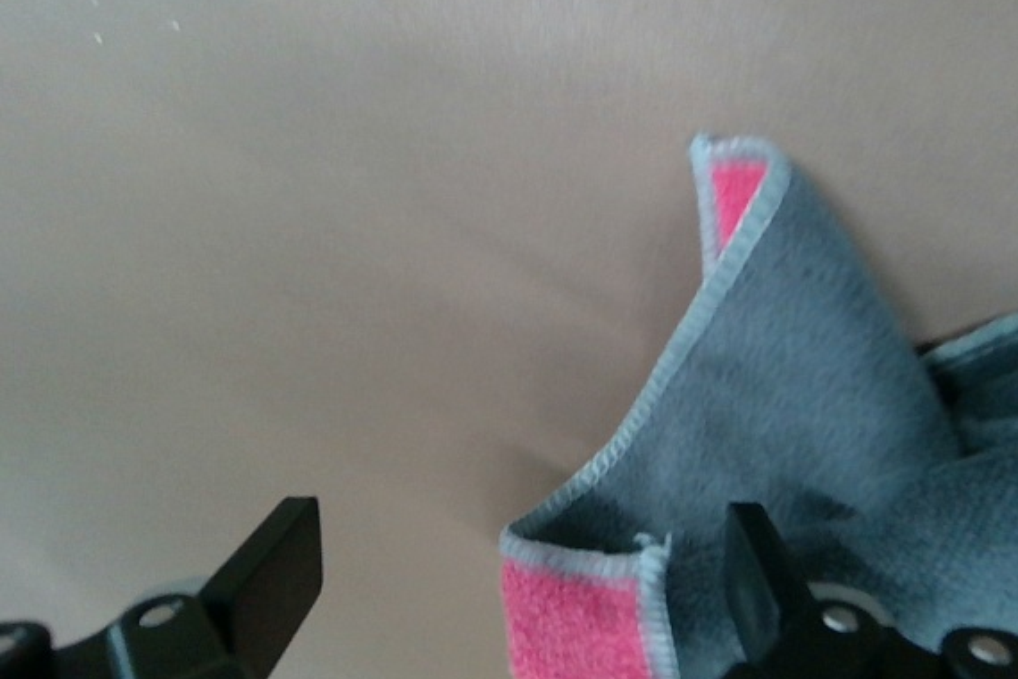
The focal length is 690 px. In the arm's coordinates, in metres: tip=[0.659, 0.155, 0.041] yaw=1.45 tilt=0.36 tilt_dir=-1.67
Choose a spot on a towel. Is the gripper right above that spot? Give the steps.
Towel: pixel (840, 442)
Going straight down, the gripper lands at: (548, 494)
Gap right in the picture ≈ 0.069 m
Gap up in the picture ≈ 0.021 m
Picture right, in the arm's axes = (cos(yaw), sin(yaw)) = (cos(1.45), sin(1.45)) = (0.121, 0.993)
Picture up, in the arm's axes = (-sin(yaw), cos(yaw)) = (-0.993, 0.121)
Move = gap right * picture right + gap up * picture up = 0.069 * (0.121, 0.993) + 0.021 * (-0.993, 0.121) = (-0.013, 0.071) m
Target = tip + move = (0.659, 0.155) + (-0.013, 0.071) = (0.646, 0.226) m
Length of the move = sqrt((-0.013)^2 + 0.071^2) = 0.072 m
Lined up (within 0.02 m)? 0.072 >= 0.02, so no
